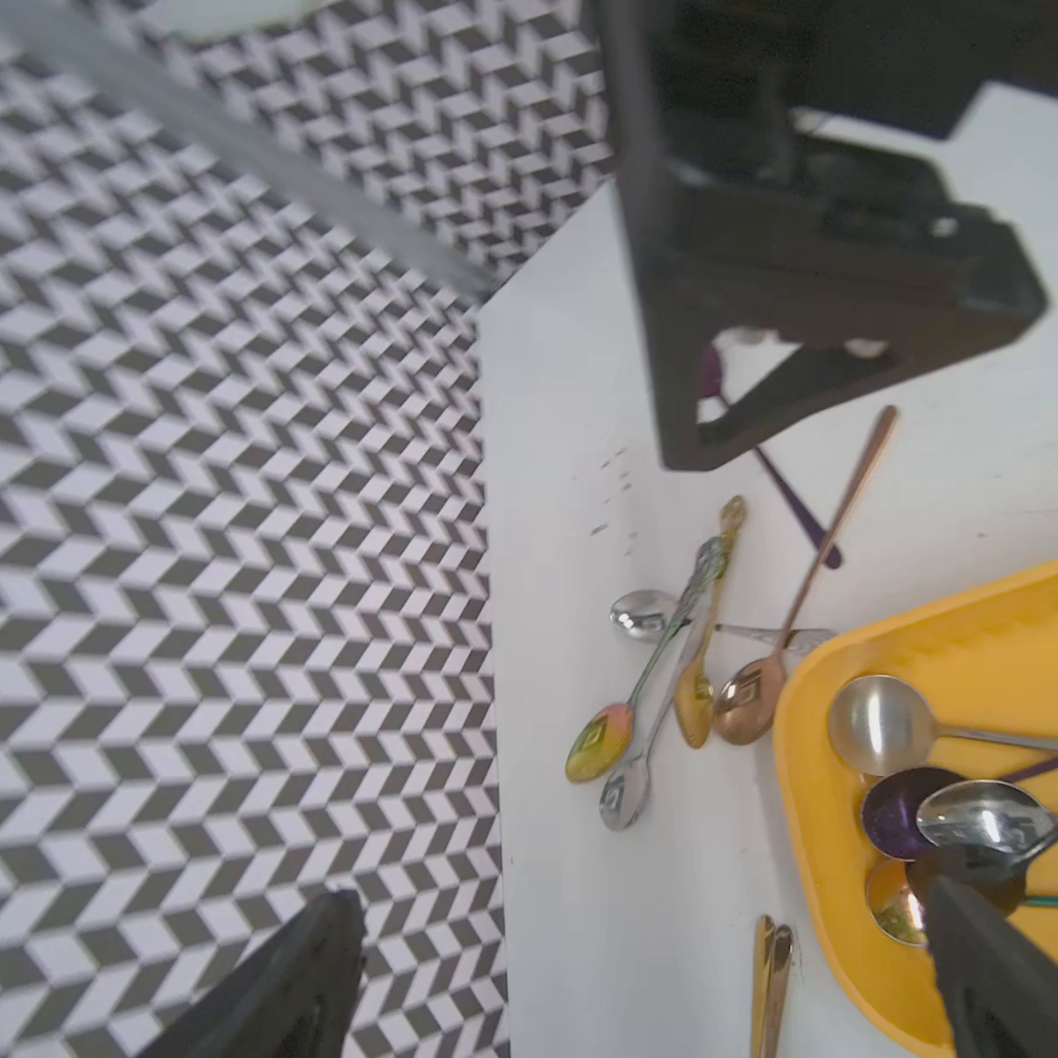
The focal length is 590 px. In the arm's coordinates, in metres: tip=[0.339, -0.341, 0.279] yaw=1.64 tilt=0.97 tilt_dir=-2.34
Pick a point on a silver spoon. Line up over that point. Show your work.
Silver spoon: at (980, 809)
Where the gripper would land: (996, 756)
Gap right in the image ≈ -0.004 m
Gap up in the image ≈ -0.021 m
Image right, in the arm's axes = (cos(yaw), sin(yaw)) = (cos(1.64), sin(1.64)) = (-0.069, 0.998)
Image up, in the arm's axes = (-sin(yaw), cos(yaw)) = (-0.998, -0.069)
Move = gap right × image right + gap up × image up = -0.004 × (-0.069, 0.998) + (-0.021) × (-0.998, -0.069) = (0.021, -0.003) m
New position = tip + move = (0.339, -0.341) + (0.021, -0.003) = (0.360, -0.344) m
Distance to move = √(0.021² + (-0.003)²) = 0.021 m
Lined up already (within 0.02 m)? 0.021 ≥ 0.02, so no
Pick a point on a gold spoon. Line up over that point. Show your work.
Gold spoon: at (746, 703)
Where the gripper would land: (996, 756)
Gap right in the image ≈ -0.130 m
Gap up in the image ≈ 0.020 m
Image right, in the arm's axes = (cos(yaw), sin(yaw)) = (cos(1.64), sin(1.64)) = (-0.069, 0.998)
Image up, in the arm's axes = (-sin(yaw), cos(yaw)) = (-0.998, -0.069)
Move = gap right × image right + gap up × image up = -0.130 × (-0.069, 0.998) + 0.020 × (-0.998, -0.069) = (-0.011, -0.131) m
New position = tip + move = (0.339, -0.341) + (-0.011, -0.131) = (0.328, -0.472) m
Distance to move = √((-0.011)² + (-0.131)²) = 0.131 m
Lined up already (within 0.02 m)? 0.131 ≥ 0.02, so no
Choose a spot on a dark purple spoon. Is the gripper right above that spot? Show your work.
Dark purple spoon: at (804, 512)
Where the gripper would land: (996, 756)
Gap right in the image ≈ -0.086 m
Gap up in the image ≈ 0.128 m
Image right, in the arm's axes = (cos(yaw), sin(yaw)) = (cos(1.64), sin(1.64)) = (-0.069, 0.998)
Image up, in the arm's axes = (-sin(yaw), cos(yaw)) = (-0.998, -0.069)
Move = gap right × image right + gap up × image up = -0.086 × (-0.069, 0.998) + 0.128 × (-0.998, -0.069) = (-0.122, -0.095) m
New position = tip + move = (0.339, -0.341) + (-0.122, -0.095) = (0.217, -0.436) m
Distance to move = √((-0.122)² + (-0.095)²) = 0.155 m
Lined up (within 0.02 m)? 0.155 ≥ 0.02, so no
